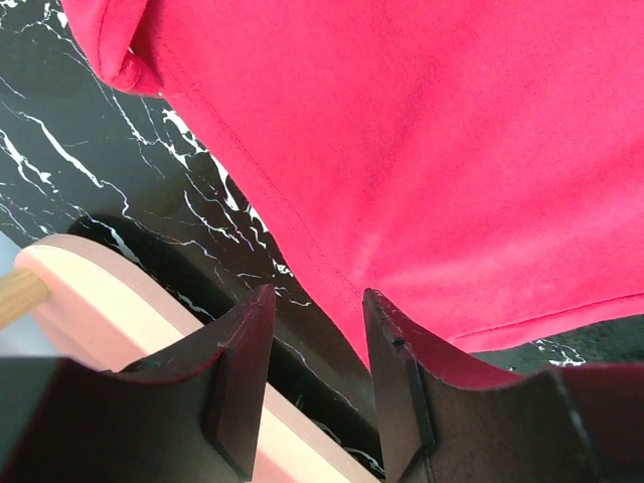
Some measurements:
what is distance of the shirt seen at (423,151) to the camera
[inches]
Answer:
approx. 5.8 inches
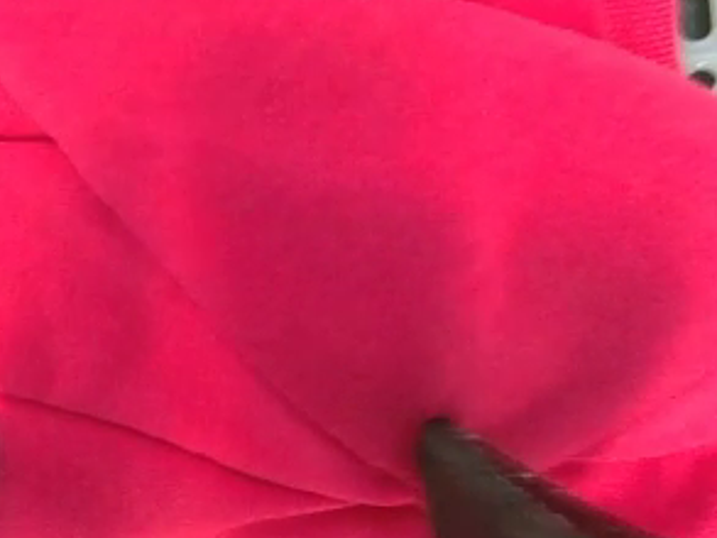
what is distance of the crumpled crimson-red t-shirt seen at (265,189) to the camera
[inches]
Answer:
approx. 5.1 inches
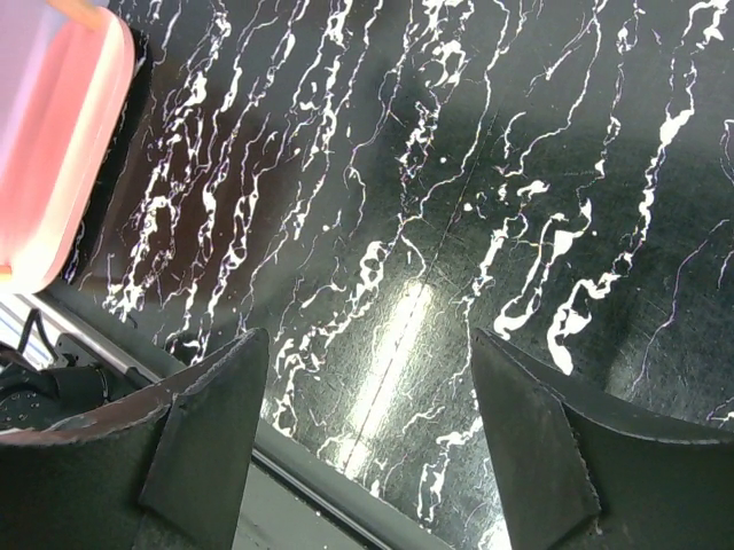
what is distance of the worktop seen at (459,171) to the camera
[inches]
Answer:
approx. 15.0 inches
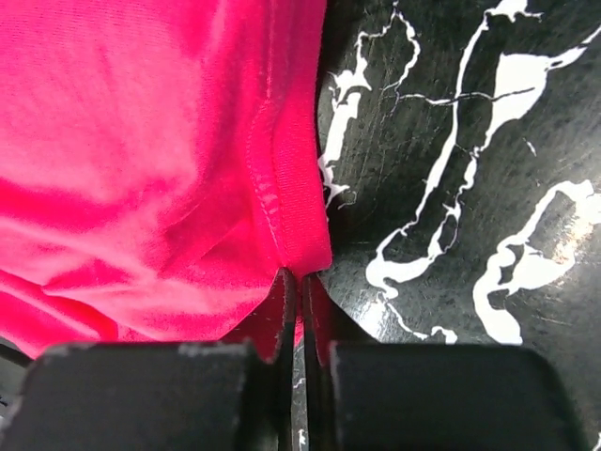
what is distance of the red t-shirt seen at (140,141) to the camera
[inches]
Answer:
approx. 4.9 inches
